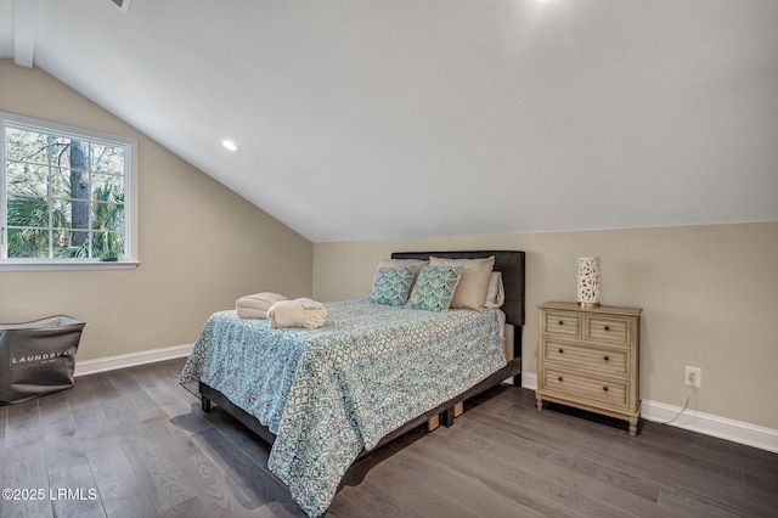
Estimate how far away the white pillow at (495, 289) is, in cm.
300.8
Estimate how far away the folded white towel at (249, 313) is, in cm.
230.6
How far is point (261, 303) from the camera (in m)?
2.324
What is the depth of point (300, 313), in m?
2.059
